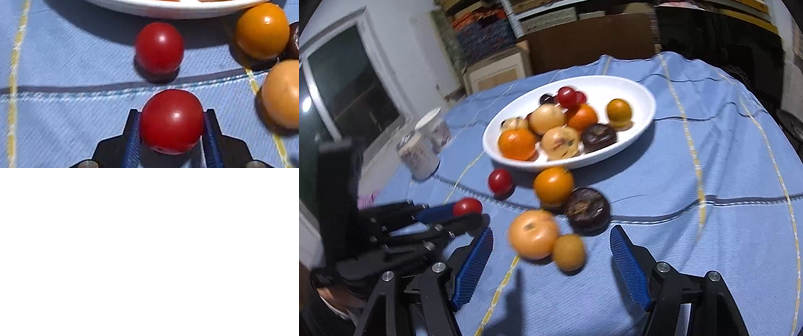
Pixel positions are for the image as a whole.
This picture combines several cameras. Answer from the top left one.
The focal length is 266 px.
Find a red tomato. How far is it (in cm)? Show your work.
Pixel: (171, 121)
Edge pixels: (171, 89), (171, 154)
Apparent span = 154 − 89 = 65 px
True span ≈ 2.9 cm
Depth = focal length × true span ÷ apparent span = 266 × 2.9 ÷ 65 = 11.9 cm
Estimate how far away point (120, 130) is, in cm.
14.3
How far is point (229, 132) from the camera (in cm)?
14.8
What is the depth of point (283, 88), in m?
0.137
